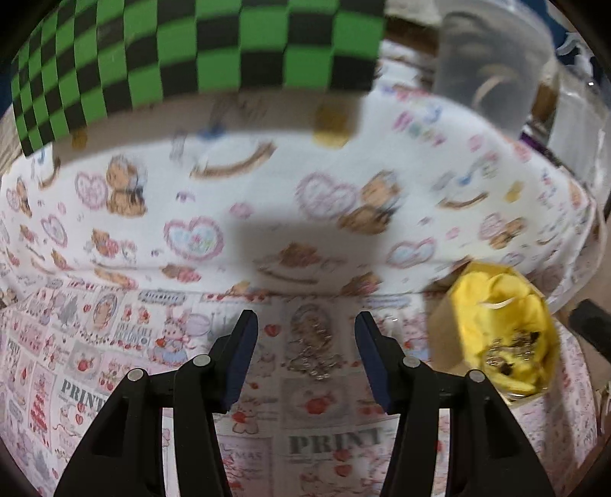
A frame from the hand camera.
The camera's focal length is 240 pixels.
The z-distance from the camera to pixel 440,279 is 16.6cm.
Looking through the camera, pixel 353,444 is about 9.9cm away.
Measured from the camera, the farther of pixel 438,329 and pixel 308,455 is pixel 438,329.
